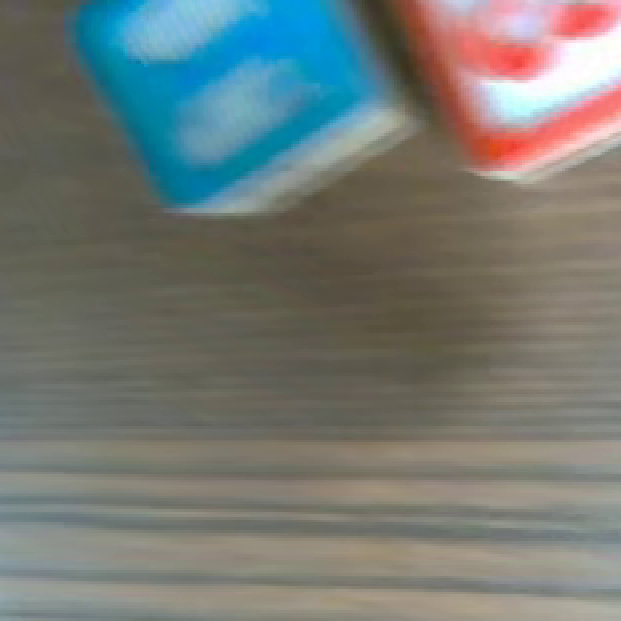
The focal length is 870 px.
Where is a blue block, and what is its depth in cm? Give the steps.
Position in the image: (222, 43)
Edge pixels: (126, 128), (347, 0)
Apparent span = √((347 − 126)² + (128 − 0)²) = 255 px
True span ≈ 3.3 cm
Distance = focal length × true span ÷ apparent span = 870 × 3.3 ÷ 255 = 11.3 cm
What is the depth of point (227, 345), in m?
0.151
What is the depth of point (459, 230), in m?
0.138
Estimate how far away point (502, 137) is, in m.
0.105
